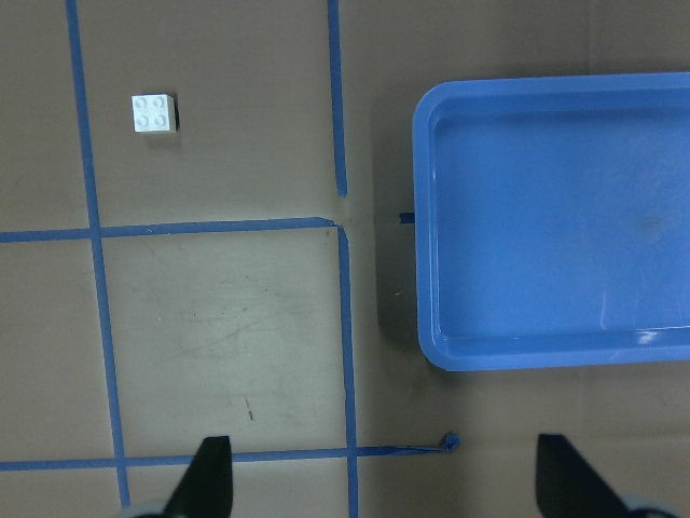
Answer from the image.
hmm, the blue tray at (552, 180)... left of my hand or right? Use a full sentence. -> With the gripper as reference, the blue tray at (552, 180) sits to the right.
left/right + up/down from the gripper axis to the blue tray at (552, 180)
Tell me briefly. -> You'd move 18.2 centimetres right and 9.8 centimetres up.
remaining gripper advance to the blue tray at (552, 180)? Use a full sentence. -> Along where the gripper points, the separation between its tips and the blue tray at (552, 180) is 33.6 centimetres.
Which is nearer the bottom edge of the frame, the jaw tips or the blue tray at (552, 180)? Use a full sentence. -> The jaw tips are nearer the bottom of the frame than the blue tray at (552, 180).
